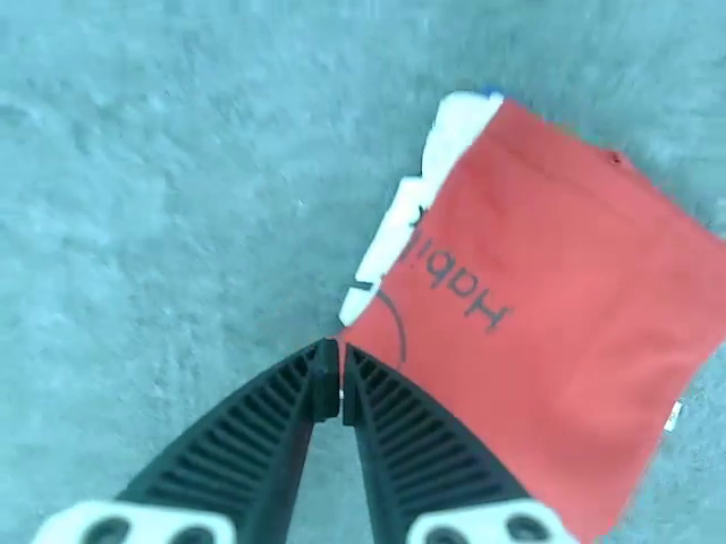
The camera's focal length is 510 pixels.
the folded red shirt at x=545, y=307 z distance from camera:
248 millimetres.
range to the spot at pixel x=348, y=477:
288 millimetres.
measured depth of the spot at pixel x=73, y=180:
252 millimetres.
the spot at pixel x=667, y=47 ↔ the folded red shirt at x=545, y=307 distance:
178 millimetres.
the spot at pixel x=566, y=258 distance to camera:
248 millimetres.
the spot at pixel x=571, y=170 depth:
248 millimetres.
